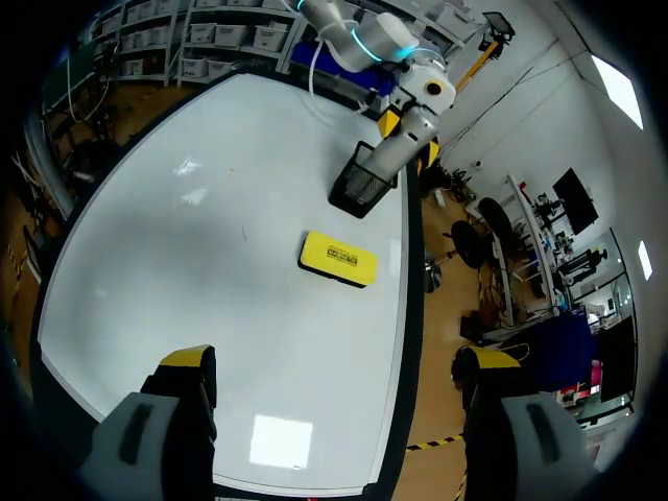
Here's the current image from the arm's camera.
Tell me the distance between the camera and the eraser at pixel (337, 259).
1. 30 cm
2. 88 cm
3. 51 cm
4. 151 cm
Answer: 1
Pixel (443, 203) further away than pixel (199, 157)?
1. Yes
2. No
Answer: 1
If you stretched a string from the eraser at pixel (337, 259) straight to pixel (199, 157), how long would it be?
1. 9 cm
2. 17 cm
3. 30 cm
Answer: 3
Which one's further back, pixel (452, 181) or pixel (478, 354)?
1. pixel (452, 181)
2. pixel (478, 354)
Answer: 1
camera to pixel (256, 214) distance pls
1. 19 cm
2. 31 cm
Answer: 2
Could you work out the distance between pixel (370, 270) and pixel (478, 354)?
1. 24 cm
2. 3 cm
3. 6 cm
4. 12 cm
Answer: 1
